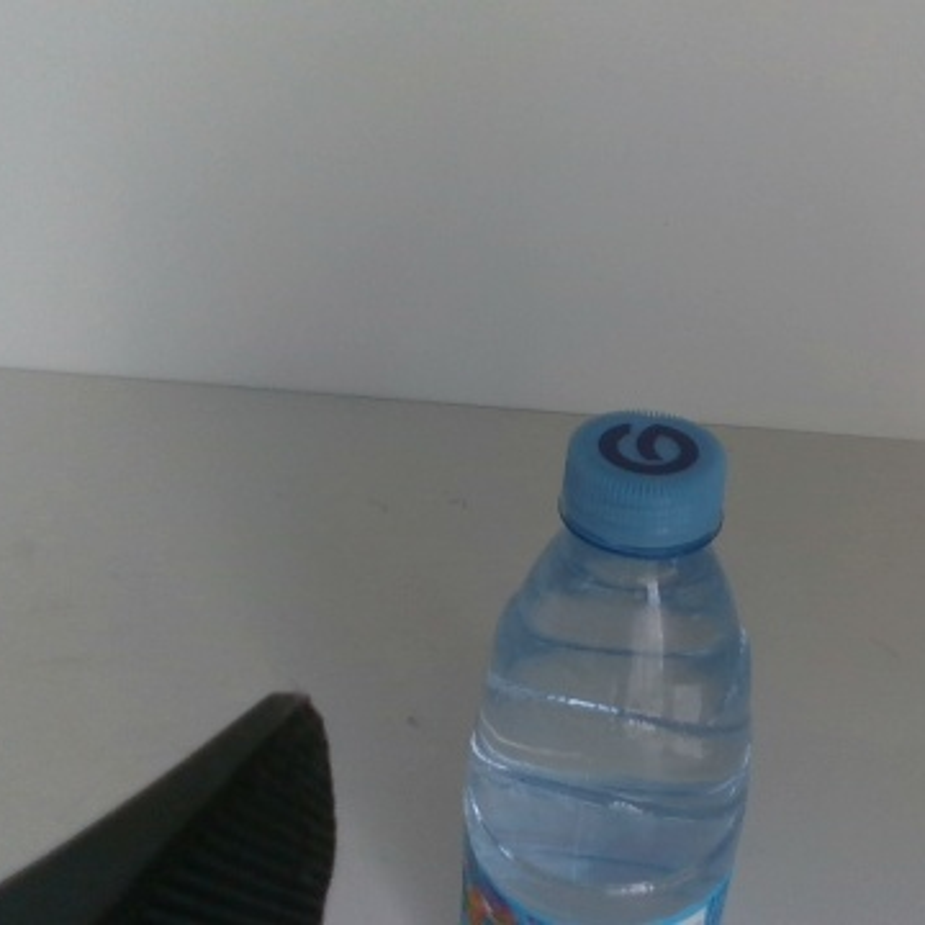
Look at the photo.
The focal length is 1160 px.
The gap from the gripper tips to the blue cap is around 9 cm.
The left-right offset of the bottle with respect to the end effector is 1 cm left.
